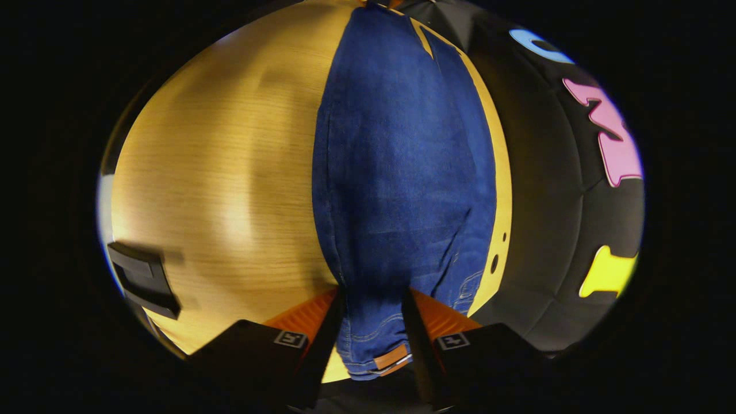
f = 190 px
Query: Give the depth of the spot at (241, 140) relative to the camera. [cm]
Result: 9.7
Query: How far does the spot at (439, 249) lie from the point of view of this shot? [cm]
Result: 20.3
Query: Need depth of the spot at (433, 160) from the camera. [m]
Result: 0.195
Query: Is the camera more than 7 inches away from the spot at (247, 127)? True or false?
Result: false
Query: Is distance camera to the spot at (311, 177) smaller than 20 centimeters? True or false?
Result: true
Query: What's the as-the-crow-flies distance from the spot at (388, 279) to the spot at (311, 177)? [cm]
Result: 12.3
